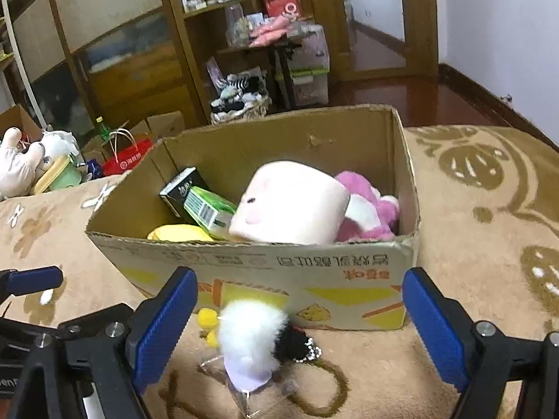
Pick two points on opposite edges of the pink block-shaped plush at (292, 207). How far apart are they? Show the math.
Real size ≈ 6.0 cm
Edge pixels: (244, 193), (341, 222)
Size in pixels = sqrt((341 - 244)^2 + (222 - 193)^2) = 101 px
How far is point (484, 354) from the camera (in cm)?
5.6
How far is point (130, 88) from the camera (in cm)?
128.7
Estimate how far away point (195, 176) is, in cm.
29.2
